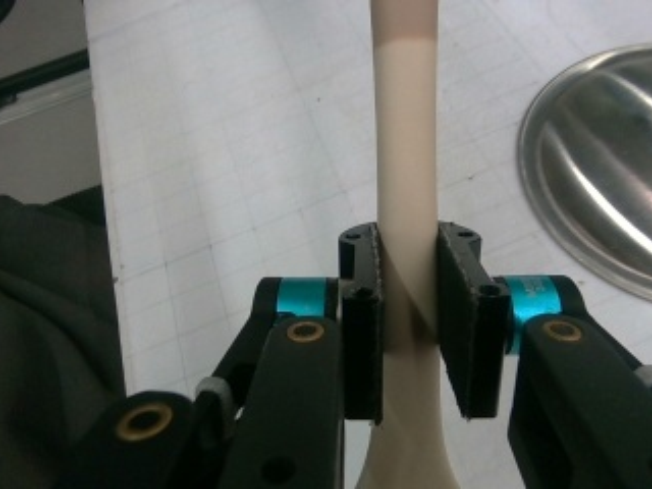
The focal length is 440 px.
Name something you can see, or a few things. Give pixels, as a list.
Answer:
- pale handle (408, 153)

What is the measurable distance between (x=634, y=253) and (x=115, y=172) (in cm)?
26.5

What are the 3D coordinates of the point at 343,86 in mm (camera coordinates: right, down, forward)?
(10, -91, 254)

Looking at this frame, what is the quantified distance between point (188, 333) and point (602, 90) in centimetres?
23.4

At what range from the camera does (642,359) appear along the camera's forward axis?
16.1cm

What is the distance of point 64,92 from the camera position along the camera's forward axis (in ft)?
4.345

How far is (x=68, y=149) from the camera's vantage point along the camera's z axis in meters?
1.214

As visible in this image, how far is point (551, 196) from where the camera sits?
0.637 ft

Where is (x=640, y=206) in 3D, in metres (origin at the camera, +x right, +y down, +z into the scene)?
(0.136, -0.016, 0.180)

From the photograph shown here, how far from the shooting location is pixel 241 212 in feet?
0.751

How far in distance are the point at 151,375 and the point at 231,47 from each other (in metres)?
0.205

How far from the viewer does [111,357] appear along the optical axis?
271 mm

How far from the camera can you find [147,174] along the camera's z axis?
0.254 meters

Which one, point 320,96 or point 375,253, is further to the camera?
point 320,96

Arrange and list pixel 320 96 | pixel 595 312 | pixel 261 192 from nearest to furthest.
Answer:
pixel 595 312 < pixel 261 192 < pixel 320 96

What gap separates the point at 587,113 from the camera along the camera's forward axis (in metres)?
0.208

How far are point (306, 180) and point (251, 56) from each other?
0.106m

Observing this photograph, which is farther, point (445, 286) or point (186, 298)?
point (186, 298)
